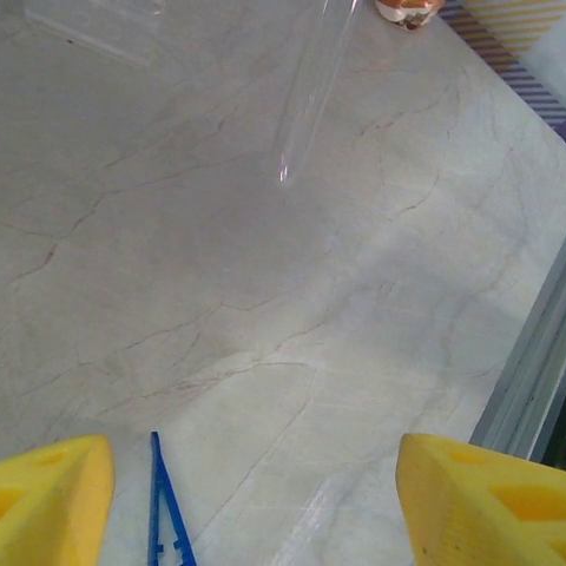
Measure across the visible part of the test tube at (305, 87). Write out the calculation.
Real size ≈ 2.8 cm
Edge pixels: (292, 83), (327, 95)
Apparent size = √((327 − 292)² + (95 − 83)²) = 37 px
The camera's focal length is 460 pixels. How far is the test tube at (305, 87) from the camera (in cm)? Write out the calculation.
Distance from the camera = focal length × real size ÷ apparent size = 460 × 2.8 ÷ 37 = 34.8 cm
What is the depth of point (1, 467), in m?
0.075
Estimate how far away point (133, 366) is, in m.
0.219
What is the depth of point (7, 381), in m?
0.197
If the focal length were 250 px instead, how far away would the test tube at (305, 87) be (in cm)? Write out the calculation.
Distance from the camera = focal length × real size ÷ apparent size = 250 × 2.8 ÷ 37 = 18.9 cm
